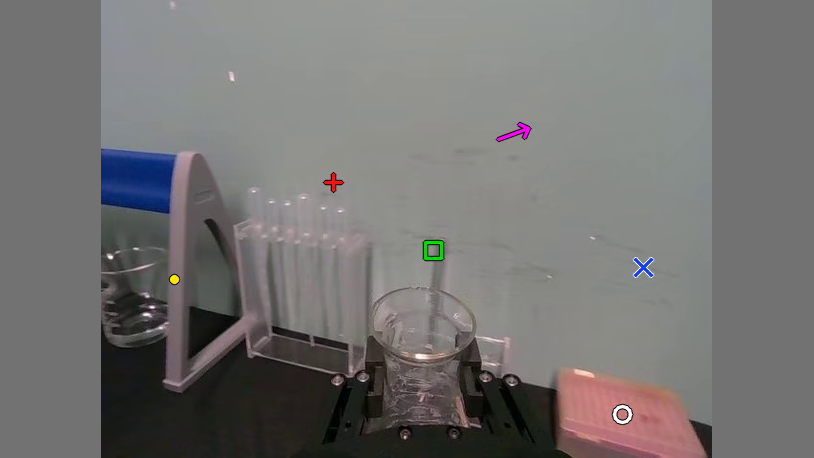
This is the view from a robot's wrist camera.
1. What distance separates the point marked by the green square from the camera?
Approx. 45.6 cm.
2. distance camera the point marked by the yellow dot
Approx. 42.3 cm.
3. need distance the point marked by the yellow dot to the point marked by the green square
Approx. 29.9 cm.
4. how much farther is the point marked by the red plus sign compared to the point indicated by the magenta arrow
Approx. 8.7 cm.
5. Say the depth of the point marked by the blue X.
Approx. 38.9 cm.
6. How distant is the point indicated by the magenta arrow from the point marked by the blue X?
Approx. 18.9 cm.
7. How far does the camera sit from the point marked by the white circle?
Approx. 36.3 cm.
